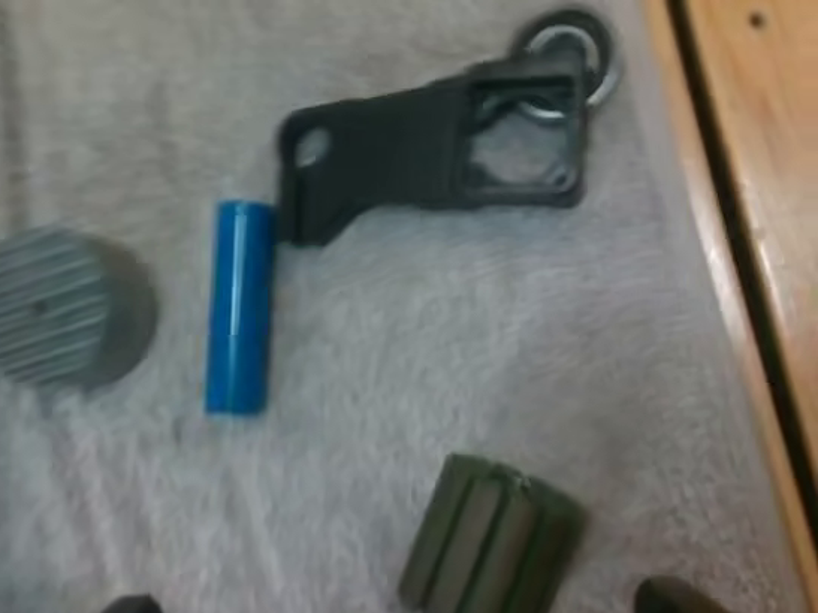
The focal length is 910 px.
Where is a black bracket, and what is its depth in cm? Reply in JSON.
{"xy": [355, 156], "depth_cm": 27.0}
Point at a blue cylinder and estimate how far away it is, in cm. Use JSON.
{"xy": [238, 352], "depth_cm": 27.7}
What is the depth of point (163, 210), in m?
0.302
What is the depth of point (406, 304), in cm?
27.6
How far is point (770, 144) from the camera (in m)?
0.245
